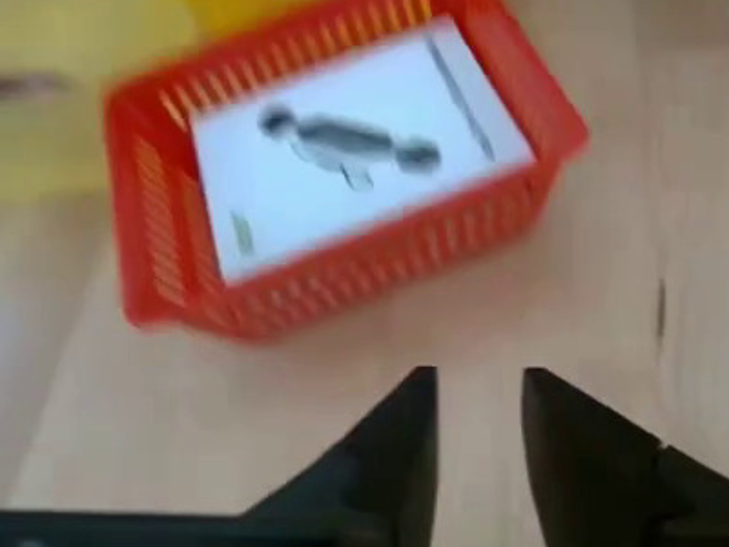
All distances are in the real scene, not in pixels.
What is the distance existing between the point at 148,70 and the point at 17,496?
170mm

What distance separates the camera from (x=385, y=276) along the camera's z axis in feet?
0.716

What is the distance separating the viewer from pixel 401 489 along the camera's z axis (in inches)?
2.40

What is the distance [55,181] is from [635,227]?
0.261 meters

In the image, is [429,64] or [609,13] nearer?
[429,64]

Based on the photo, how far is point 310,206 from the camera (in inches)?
8.59

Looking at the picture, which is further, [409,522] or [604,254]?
[604,254]

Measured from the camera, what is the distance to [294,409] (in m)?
0.217

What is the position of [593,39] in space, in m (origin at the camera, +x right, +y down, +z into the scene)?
(0.105, -0.107, 0.266)

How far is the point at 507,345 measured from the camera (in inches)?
8.21

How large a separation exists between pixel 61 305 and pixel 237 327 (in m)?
0.101

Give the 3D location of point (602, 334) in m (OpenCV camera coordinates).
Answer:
(0.084, 0.022, 0.202)

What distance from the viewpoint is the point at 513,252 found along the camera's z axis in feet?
0.739

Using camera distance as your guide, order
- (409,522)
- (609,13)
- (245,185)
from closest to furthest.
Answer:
(409,522) → (245,185) → (609,13)

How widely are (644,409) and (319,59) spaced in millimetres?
184

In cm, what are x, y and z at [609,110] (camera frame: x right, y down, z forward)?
(10.4, -6.9, 24.5)

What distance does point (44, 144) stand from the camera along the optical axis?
0.268 metres

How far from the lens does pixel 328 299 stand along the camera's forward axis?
0.221m

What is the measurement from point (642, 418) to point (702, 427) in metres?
0.018

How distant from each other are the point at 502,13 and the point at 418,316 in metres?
0.112

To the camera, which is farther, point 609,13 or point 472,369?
point 609,13

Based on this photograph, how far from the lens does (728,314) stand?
19.4 centimetres

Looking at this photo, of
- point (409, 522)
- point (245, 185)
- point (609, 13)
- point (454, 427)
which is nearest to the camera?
point (409, 522)
